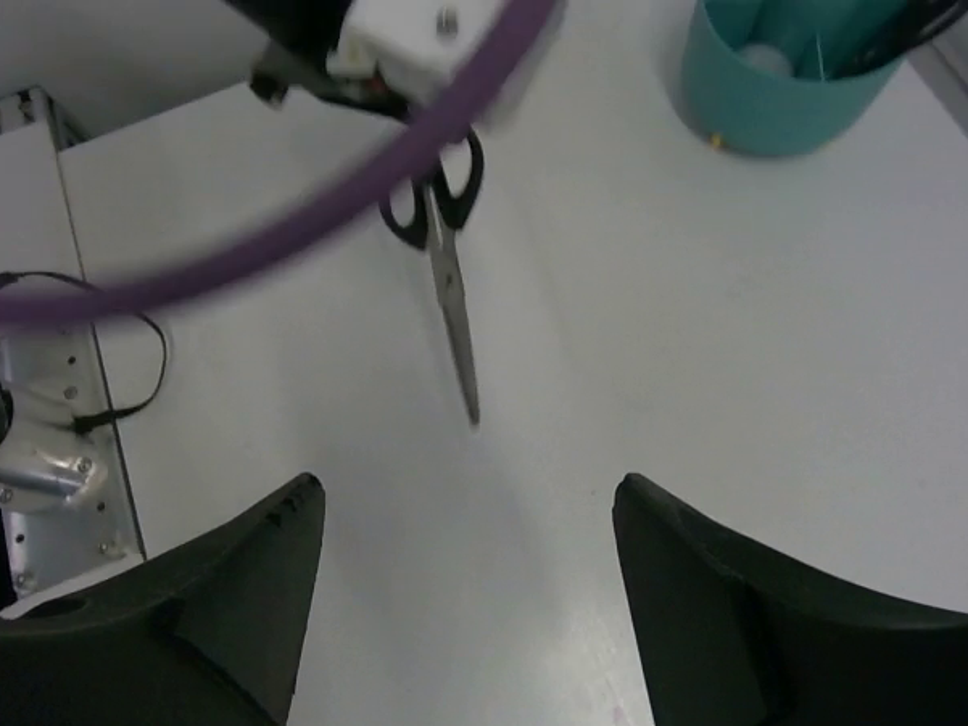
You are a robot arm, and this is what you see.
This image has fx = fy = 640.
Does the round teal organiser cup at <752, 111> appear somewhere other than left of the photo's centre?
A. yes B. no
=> A
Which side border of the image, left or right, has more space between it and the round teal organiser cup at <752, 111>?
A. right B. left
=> B
